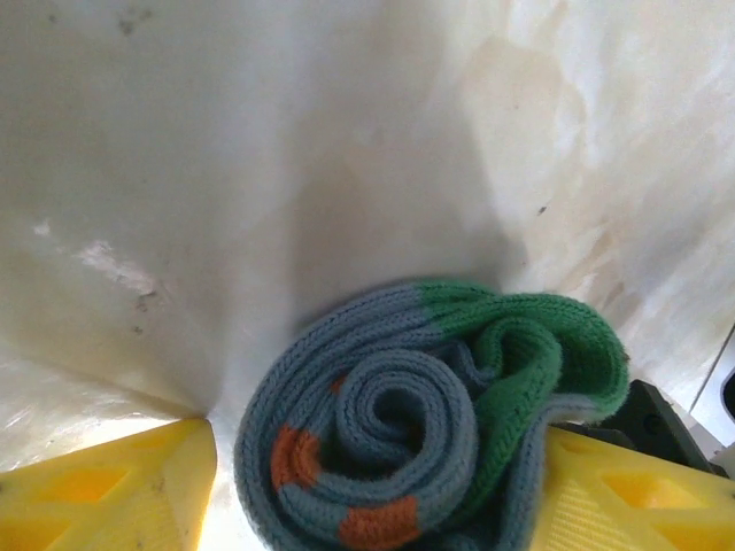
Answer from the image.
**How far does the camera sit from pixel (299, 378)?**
82 mm

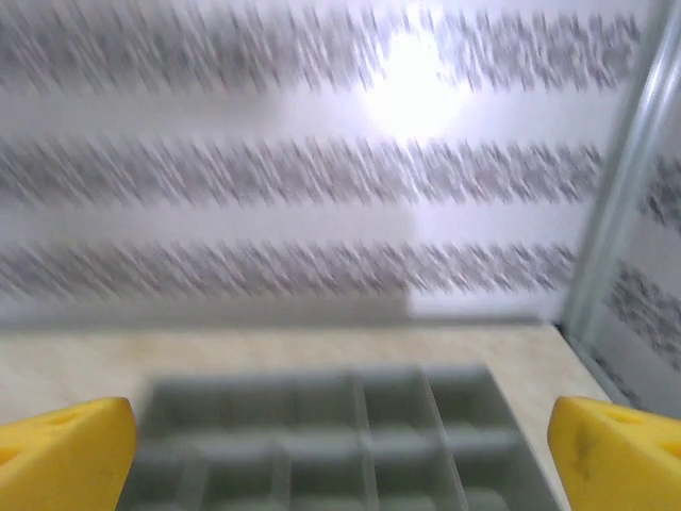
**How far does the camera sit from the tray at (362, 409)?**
342 mm

